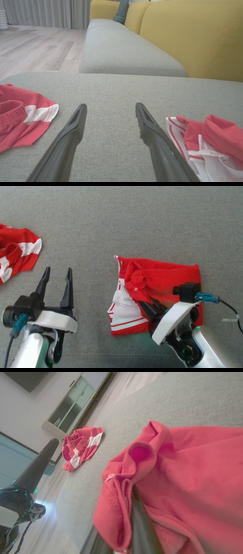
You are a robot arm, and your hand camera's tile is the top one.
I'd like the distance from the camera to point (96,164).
16.3 cm
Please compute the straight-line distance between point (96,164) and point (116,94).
16.9 cm
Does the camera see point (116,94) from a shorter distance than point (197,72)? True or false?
true
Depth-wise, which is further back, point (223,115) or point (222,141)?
point (223,115)
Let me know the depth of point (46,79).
33.7 cm
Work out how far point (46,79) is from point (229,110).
48.1 cm
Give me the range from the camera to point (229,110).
30.9 cm
